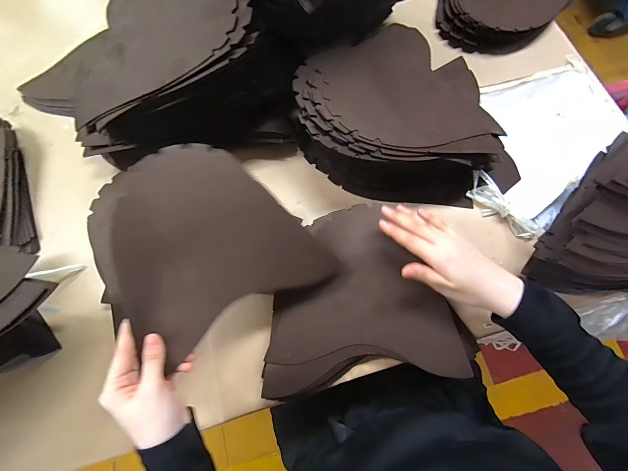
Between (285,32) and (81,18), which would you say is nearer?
(285,32)

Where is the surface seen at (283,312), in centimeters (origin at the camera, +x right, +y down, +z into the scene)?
(-4.1, 10.4, 38.7)

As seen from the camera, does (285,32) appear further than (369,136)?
Yes

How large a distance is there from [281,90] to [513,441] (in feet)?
1.763

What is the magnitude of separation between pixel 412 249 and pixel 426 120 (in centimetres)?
18.1

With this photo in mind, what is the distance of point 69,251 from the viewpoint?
1.516ft

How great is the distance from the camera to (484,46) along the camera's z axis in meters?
0.529

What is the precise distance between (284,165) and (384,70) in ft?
0.684

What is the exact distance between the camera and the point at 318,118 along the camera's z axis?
376 mm

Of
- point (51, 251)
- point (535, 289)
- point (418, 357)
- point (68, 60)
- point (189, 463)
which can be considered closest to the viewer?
point (189, 463)

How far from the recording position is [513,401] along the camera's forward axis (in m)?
1.033

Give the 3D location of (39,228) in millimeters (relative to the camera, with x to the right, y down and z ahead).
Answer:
(-445, -12, 468)

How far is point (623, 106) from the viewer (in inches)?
26.30

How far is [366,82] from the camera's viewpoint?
40.4 cm

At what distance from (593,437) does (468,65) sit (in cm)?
58.2

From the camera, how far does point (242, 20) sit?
361 millimetres

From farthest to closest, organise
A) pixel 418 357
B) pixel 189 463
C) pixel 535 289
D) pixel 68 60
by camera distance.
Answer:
pixel 68 60
pixel 418 357
pixel 535 289
pixel 189 463

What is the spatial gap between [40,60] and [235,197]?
61.1 cm

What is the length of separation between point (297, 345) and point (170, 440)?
6.44 inches

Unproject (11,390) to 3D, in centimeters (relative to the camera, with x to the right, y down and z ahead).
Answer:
(-40.0, 20.5, 38.1)

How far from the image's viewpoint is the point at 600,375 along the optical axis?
318mm

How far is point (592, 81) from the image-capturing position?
1.672 feet

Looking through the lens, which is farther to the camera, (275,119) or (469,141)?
(275,119)
